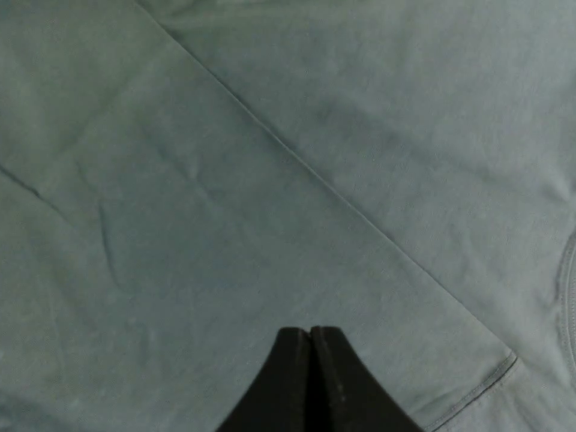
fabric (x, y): (196, 210)
